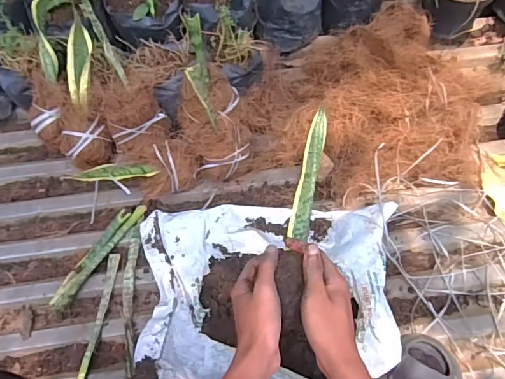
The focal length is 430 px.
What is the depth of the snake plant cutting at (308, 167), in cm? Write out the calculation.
Edges: (319, 110), (297, 240)
Real span ~ 16.4 cm
Span in pixels = sqrt((319 - 297)**2 + (240 - 110)**2) = 132 px
Depth = focal length * real span / span in pixels = 430 * 16.4 / 132 = 53.4 cm
